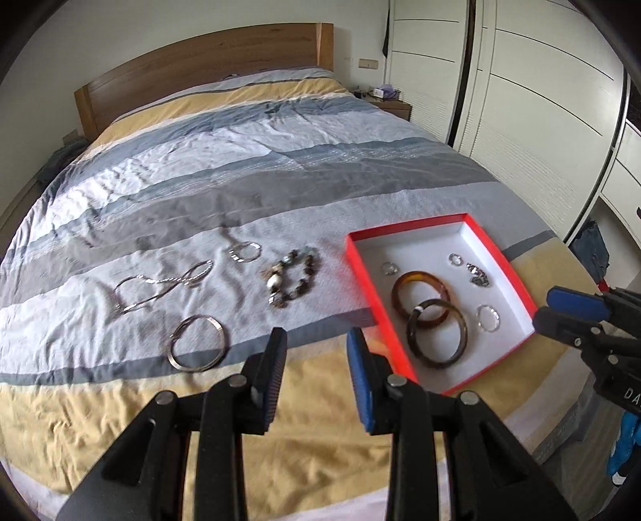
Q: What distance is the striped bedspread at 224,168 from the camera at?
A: 48.8 cm
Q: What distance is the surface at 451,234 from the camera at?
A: 33.9 cm
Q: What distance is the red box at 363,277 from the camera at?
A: 26.4 cm
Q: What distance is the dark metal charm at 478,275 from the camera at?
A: 28.2 cm
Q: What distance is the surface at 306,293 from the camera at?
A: 27.9 cm
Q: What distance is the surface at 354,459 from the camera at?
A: 16.7 cm
